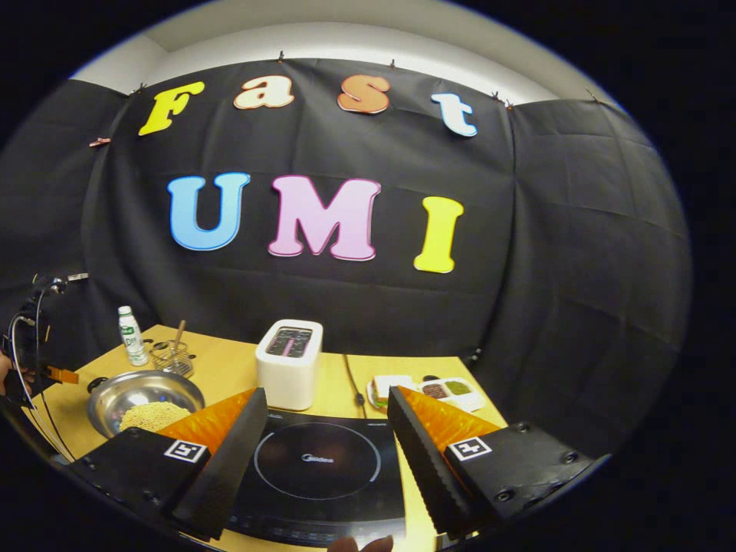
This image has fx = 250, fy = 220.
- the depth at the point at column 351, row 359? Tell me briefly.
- 0.754 m.
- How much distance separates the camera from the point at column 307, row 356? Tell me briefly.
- Roughly 0.469 m.
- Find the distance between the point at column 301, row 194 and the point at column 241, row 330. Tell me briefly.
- I get 0.630 m.
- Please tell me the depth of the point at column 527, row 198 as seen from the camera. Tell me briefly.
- Roughly 0.861 m.
